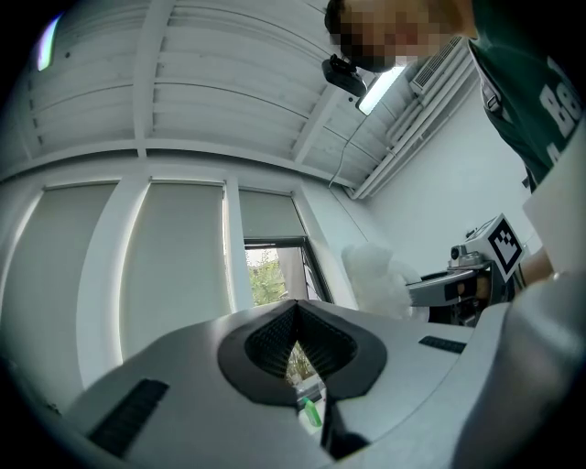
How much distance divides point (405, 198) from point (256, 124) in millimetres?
2332

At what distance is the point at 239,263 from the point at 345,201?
1751 mm

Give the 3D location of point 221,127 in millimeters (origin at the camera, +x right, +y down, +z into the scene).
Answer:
(-712, -1047, 1082)

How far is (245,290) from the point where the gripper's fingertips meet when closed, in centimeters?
72.1

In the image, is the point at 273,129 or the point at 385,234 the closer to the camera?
the point at 273,129

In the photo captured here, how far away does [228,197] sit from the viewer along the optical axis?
3.437ft

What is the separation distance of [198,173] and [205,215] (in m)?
0.46

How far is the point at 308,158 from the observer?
171.1 centimetres

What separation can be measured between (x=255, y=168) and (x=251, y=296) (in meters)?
1.30

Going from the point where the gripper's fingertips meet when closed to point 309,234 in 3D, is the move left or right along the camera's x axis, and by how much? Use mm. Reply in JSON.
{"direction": "right", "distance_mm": 168}

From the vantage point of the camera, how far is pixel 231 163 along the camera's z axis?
1.28 m

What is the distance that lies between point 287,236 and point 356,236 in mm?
819

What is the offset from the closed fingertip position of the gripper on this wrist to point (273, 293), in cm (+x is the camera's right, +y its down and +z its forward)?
(-18.8, 49.6, 108.4)

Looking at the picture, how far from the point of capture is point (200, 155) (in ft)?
3.79

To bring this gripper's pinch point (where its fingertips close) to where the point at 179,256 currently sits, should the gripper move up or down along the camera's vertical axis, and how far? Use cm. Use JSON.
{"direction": "down", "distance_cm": 10.7}

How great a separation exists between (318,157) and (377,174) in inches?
39.92

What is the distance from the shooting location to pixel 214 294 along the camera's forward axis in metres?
0.76

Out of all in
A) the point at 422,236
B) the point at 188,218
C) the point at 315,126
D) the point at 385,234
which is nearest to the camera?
the point at 188,218

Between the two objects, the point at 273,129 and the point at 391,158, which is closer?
the point at 273,129

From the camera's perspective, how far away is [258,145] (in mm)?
1375

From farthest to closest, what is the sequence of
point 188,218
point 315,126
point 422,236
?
1. point 422,236
2. point 315,126
3. point 188,218

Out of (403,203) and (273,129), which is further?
(403,203)

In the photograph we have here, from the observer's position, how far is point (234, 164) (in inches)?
51.14

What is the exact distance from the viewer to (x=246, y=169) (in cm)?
133.5

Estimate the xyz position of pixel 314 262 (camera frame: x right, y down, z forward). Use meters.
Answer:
(0.210, 0.286, 1.329)

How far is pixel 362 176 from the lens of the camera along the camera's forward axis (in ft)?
7.41

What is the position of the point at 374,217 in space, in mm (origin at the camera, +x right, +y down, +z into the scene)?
(1447, -280, 2233)
